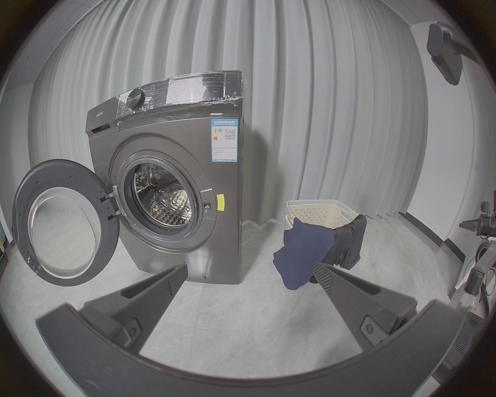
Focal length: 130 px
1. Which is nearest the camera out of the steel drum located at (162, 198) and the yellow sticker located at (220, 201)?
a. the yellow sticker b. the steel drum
a
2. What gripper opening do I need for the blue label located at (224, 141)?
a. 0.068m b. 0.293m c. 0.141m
a
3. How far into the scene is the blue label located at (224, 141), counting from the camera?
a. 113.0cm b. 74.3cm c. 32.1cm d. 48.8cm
c
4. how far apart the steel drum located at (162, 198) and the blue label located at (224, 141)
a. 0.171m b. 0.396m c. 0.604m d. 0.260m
c
